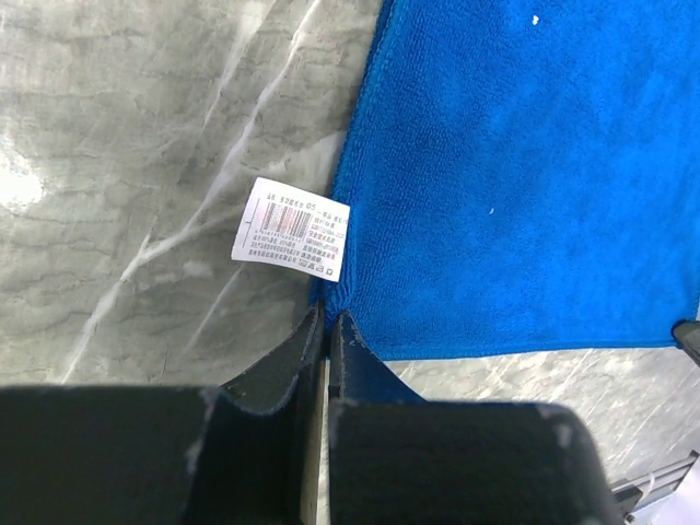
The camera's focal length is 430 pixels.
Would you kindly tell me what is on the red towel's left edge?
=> The towel is actually blue rather than red, and a white printed tag is attached to its left edge.
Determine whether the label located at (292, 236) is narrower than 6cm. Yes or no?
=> Yes
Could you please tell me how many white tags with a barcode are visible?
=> There is one white tag with a barcode visible.
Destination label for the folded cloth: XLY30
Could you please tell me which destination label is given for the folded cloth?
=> The destination label given for the folded cloth is XLY30.
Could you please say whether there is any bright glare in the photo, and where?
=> Yes, there is a bright patch of glare on the grey marbled surface at the left edge of the photo.
